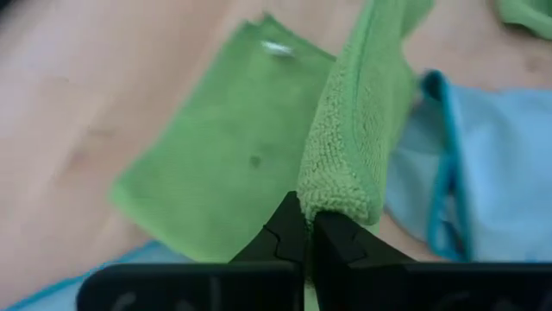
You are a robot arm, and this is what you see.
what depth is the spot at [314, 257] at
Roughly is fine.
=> About 86 mm.
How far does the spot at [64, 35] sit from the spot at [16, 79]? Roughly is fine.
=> About 48 mm.
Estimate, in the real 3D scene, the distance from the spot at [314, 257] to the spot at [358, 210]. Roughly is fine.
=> About 20 mm.
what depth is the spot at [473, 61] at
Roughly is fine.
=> About 259 mm.
